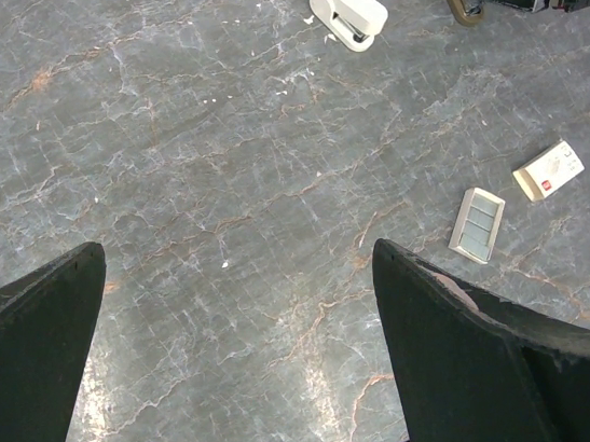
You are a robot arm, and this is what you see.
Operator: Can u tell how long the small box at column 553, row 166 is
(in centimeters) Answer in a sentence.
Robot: End to end, the small box at column 553, row 166 spans about 5.7 cm.
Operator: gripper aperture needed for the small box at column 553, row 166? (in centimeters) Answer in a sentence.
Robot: The true width of the small box at column 553, row 166 is 3.1 cm.
